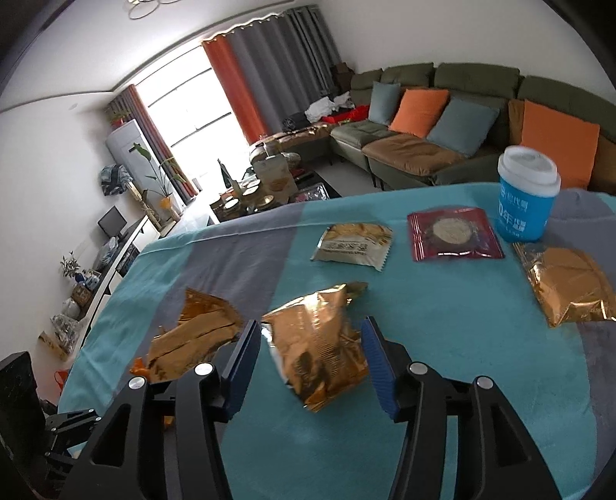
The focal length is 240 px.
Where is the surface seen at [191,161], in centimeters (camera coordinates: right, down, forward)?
(-199.7, -176.3, 332.9)

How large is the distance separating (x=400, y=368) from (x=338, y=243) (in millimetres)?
134

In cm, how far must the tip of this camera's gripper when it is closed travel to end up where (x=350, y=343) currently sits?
2.6

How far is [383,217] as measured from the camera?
0.223 metres

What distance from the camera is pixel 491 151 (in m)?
0.850

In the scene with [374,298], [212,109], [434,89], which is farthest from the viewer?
[212,109]

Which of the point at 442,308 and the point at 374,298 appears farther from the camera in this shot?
the point at 374,298

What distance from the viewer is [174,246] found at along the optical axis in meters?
0.347

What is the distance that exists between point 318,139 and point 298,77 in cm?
165.2

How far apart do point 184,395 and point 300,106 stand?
3.746 meters

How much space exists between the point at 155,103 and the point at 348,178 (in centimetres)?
336.1

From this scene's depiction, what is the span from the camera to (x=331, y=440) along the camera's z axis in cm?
11.2

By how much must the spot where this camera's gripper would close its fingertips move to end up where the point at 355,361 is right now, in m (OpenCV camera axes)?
(0.026, 0.020, 0.002)

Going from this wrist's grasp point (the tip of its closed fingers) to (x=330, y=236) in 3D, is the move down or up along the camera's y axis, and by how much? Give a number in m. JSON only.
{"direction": "up", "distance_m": 0.063}

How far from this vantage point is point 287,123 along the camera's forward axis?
8.417 ft

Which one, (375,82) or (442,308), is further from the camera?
(375,82)

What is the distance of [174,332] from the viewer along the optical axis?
0.165 meters

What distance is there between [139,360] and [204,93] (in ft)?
13.012

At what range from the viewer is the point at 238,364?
0.283 feet

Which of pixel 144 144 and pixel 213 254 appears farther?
pixel 144 144

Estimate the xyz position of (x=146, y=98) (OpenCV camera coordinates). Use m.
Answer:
(-2.593, -2.664, 2.320)

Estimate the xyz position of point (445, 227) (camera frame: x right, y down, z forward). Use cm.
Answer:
(11.8, -3.4, 18.2)

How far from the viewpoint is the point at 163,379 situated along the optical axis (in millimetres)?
146

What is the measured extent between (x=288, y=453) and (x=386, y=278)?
141 millimetres

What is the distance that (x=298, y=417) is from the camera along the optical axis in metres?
0.127

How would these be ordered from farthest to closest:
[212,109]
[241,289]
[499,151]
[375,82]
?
[212,109] → [375,82] → [499,151] → [241,289]

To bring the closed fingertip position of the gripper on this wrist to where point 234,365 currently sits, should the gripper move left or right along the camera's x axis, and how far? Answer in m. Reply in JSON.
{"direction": "left", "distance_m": 0.031}
